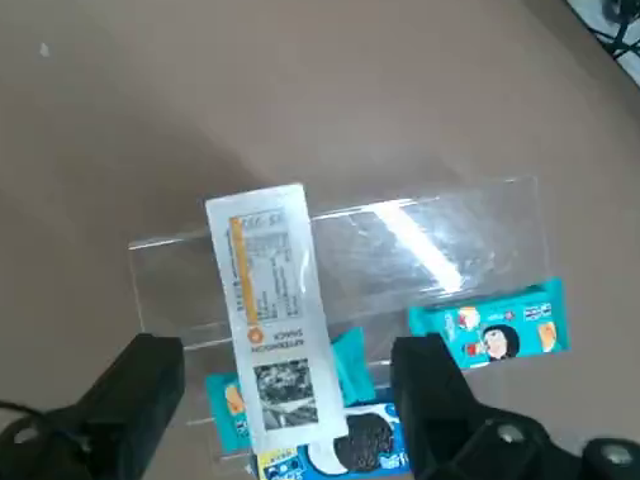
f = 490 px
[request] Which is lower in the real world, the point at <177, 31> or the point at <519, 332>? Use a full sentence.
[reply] The one that's lower is the point at <177, 31>.
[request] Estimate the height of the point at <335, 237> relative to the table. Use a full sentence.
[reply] The point at <335, 237> is 14.2 centimetres above the table.
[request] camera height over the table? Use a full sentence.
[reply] The lens's height over the table is 48.2 centimetres.
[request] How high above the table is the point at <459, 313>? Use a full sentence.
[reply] The point at <459, 313> is 12.6 centimetres above the table.
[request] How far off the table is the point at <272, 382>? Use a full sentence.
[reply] Relative to the table, the height of the point at <272, 382> is 30.8 centimetres.
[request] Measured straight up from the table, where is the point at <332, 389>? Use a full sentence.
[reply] The point at <332, 389> is 30.8 centimetres above the table.
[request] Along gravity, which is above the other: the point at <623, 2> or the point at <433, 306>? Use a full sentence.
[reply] Of the point at <623, 2> and the point at <433, 306>, the point at <433, 306> is higher.
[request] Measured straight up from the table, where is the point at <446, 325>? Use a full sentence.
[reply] Measured up from the table, the point at <446, 325> is at 12.7 centimetres.
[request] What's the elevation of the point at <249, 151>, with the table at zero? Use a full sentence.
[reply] Measured up from the table, the point at <249, 151> is at 0.0 centimetres.
